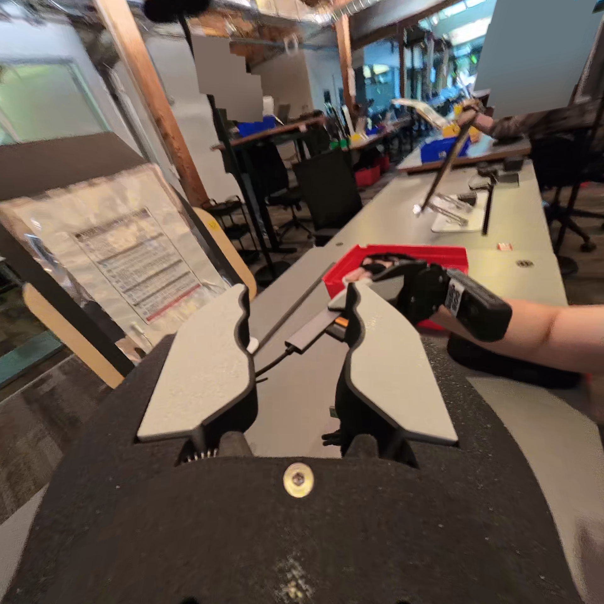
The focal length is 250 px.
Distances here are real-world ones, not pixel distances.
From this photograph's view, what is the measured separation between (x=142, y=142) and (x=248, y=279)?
477.4cm

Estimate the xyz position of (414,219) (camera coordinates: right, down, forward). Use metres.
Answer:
(0.517, -0.379, 1.162)

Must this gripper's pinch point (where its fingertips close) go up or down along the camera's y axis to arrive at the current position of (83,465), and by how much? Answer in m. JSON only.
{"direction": "down", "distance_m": 0.044}

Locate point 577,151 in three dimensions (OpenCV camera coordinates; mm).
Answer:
(1593, -873, 1466)

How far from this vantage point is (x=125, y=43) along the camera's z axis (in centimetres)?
219.5

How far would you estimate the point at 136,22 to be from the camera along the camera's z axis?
2.750m

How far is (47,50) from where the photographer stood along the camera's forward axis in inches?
106.04

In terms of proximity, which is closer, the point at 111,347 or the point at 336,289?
the point at 111,347

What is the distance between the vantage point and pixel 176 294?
1.570ft

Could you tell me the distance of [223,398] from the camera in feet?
0.225

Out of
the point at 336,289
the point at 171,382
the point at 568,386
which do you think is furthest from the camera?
the point at 336,289

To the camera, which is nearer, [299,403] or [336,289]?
[299,403]

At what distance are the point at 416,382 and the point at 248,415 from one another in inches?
1.96

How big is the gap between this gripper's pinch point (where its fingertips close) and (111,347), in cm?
40.1

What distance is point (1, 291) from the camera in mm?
4129

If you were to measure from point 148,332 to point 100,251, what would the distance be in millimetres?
149

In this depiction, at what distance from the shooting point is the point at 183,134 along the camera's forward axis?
4610 mm

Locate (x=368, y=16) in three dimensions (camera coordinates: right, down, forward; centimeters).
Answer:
(127.6, -547.3, 485.9)

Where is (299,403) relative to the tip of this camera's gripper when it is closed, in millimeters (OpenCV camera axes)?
(-3, 200, 333)

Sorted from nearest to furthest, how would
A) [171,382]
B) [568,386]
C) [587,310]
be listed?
[171,382] → [587,310] → [568,386]

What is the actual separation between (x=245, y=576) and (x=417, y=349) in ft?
0.236

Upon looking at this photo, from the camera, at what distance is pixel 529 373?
407mm

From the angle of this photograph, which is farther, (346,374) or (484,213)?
(484,213)

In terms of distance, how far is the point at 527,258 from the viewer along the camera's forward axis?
68.2cm

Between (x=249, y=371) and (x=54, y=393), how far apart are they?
8.557 ft

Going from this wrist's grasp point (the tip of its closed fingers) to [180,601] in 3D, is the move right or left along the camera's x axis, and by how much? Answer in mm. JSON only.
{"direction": "left", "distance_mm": 16}

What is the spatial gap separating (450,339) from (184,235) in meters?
0.567
